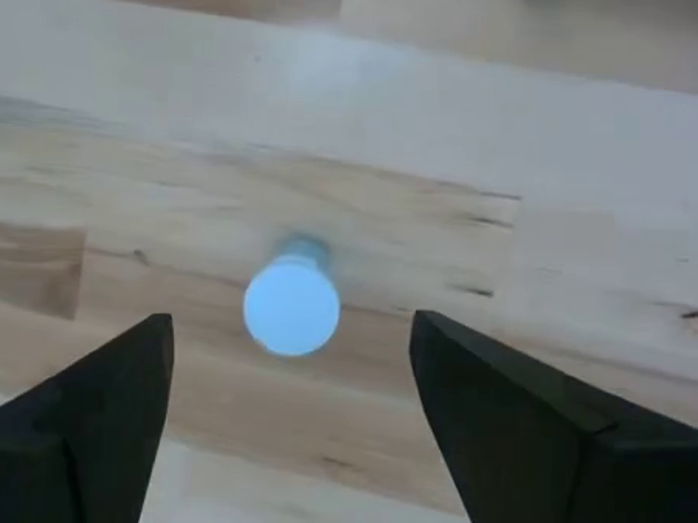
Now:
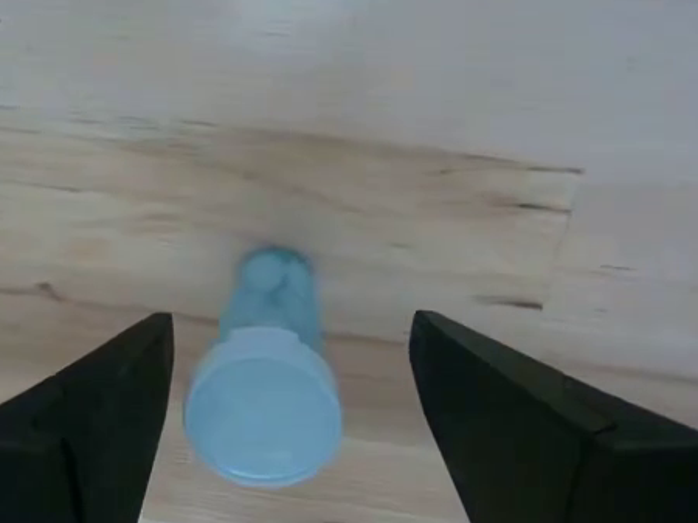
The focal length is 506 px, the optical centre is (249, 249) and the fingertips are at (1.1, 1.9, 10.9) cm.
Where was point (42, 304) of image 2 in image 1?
[134, 266]
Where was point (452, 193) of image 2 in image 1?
[429, 207]
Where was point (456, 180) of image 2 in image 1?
[432, 198]
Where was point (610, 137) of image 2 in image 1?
[541, 176]
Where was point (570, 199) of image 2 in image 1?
[512, 217]
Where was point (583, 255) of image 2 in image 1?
[524, 258]
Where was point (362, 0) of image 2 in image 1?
[373, 73]
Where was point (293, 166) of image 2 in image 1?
[321, 180]
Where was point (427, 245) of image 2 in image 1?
[412, 243]
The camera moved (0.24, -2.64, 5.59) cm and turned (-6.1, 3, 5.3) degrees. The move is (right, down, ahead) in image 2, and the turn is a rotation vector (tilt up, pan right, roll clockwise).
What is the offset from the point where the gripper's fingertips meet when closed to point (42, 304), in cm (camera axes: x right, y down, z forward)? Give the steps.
Match in image 1: (134, 266)
Lens distortion: small
With the camera's turn undone = (134, 266) rotated by (6.1, -3, -5.3) degrees = (105, 224)
Disparity in y = 224 - 304 = -80 px
Pixels from centre = 224 - 249 = -25 px
Depth = (focal length * move down - pixels from centre * move ahead) / disparity = (506 * (-2.64) - (-25) * 5.59) / (-80) = (-1335.84 - (-139.75)) / (-80) = -1196.09 / (-80) = 15.0 cm
Right of the camera = (x - centre x) * depth / focal length = (42 - 249) * 15.0 / 506 = -6.1 cm
Down from the camera = (y - centre y) * depth / focal length = (304 - 249) * 15.0 / 506 = 1.6 cm
Offset = (right, down, depth) - fingertips = (-6.1, 1.6, 15.0) - (1.1, 1.9, 10.9) = (-7.2, -0.3, 4.1) cm
If I closed now, would that point be between the fingertips? no
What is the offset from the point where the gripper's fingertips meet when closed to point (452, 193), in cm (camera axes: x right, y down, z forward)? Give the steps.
Match in image 1: (429, 207)
Lens distortion: small
With the camera's turn undone = (429, 207) rotated by (6.1, -3, -5.3) degrees = (395, 138)
Disparity in x = 395 - 452 = -57 px
Pixels from centre = 395 - 249 = 146 px
Depth = (focal length * move right - pixels from centre * move ahead) / disparity = (506 * 0.24 - 146 * 5.59) / (-57) = (121.44 - 816.14) / (-57) = -694.7 / (-57) = 12.2 cm
Right of the camera = (x - centre x) * depth / focal length = (452 - 249) * 12.2 / 506 = 4.9 cm
Down from the camera = (y - centre y) * depth / focal length = (193 - 249) * 12.2 / 506 = -1.4 cm
Offset = (right, down, depth) - fingertips = (4.9, -1.4, 12.2) - (1.1, 1.9, 10.9) = (3.8, -3.3, 1.3) cm
If I closed now, would that point be between the fingertips? no
